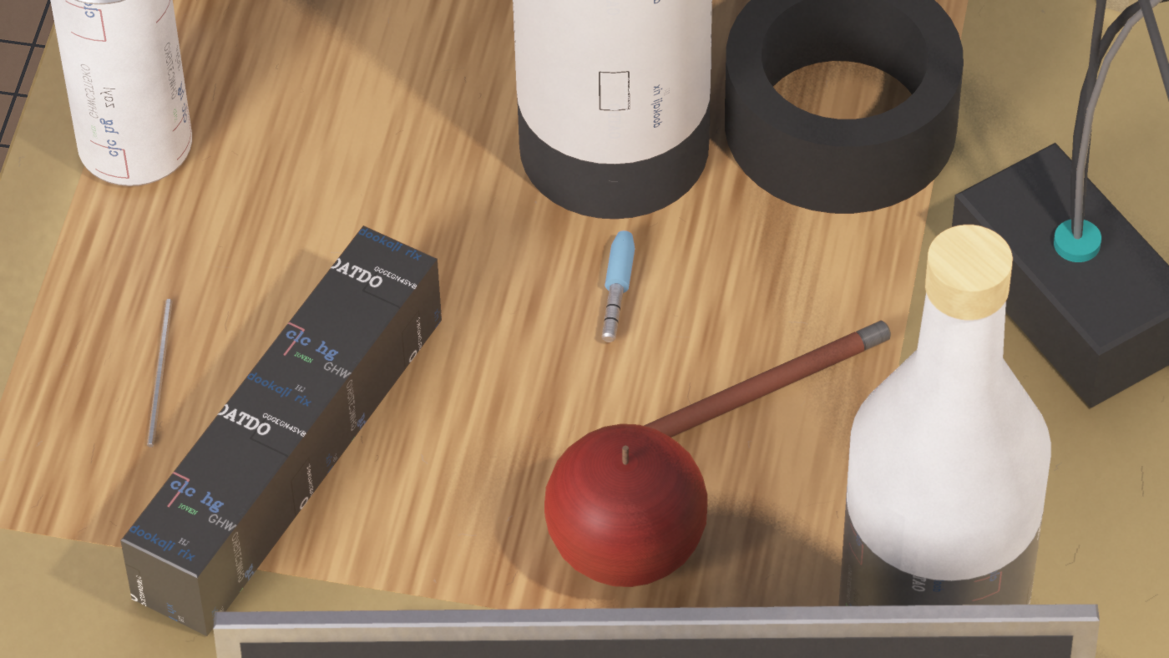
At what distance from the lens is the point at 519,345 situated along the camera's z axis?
1.759m

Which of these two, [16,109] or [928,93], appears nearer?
[928,93]

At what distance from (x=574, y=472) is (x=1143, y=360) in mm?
266

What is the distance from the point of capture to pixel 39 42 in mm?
2793

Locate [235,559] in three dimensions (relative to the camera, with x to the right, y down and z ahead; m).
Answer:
(-0.147, 0.097, 1.662)

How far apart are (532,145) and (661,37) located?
109 mm

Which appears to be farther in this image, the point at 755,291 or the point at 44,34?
the point at 44,34

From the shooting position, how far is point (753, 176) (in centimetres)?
181.1

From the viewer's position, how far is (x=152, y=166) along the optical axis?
1.804 m

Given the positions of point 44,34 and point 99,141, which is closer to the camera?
point 99,141

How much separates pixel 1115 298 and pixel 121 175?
0.455 m

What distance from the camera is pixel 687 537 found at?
164.8 centimetres

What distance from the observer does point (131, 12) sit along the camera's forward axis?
1.720 meters

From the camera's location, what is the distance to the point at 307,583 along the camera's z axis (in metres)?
1.685

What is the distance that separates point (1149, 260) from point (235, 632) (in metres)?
0.499

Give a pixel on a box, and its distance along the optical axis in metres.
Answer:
(282,431), 1.675 metres

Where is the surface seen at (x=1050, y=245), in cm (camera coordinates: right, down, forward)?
(20.5, -3.7, 173.5)

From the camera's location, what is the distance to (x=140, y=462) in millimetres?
1723
